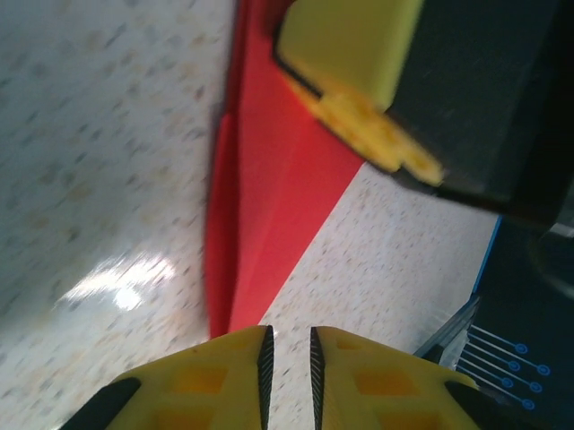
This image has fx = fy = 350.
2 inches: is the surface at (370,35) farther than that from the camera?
yes

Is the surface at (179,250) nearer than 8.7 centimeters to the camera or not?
no

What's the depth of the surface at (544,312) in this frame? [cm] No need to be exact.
The camera is separated from the surface at (544,312) by 59 centimeters.

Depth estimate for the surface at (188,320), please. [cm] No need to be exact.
The estimated depth of the surface at (188,320) from the camera is 13 centimeters.

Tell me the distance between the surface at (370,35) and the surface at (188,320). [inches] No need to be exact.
The surface at (370,35) and the surface at (188,320) are 4 inches apart.

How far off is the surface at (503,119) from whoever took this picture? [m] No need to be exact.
From the viewpoint of this photo, the surface at (503,119) is 0.09 meters away.

